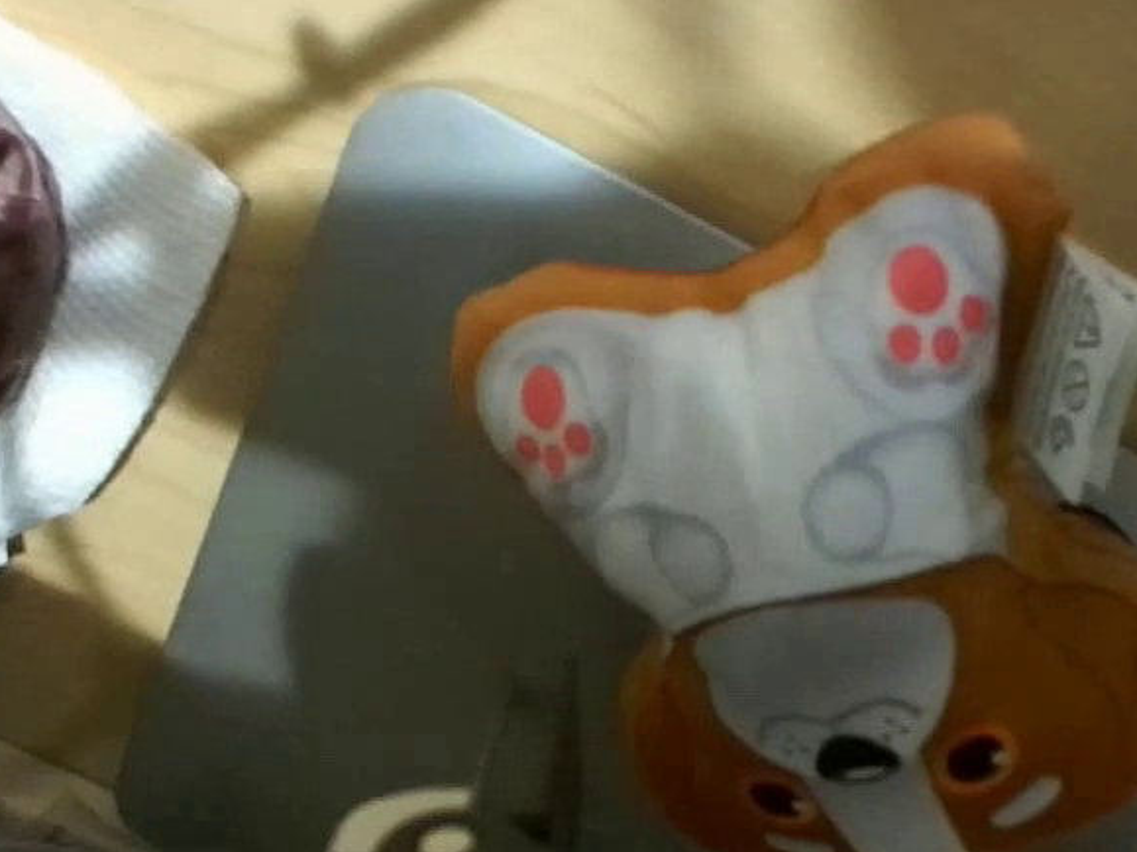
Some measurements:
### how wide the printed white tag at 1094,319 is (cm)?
Roughly 1.7 cm.

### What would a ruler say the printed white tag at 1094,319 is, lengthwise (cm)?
Roughly 3.4 cm.

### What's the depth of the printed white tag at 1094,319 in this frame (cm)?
Roughly 20.7 cm.

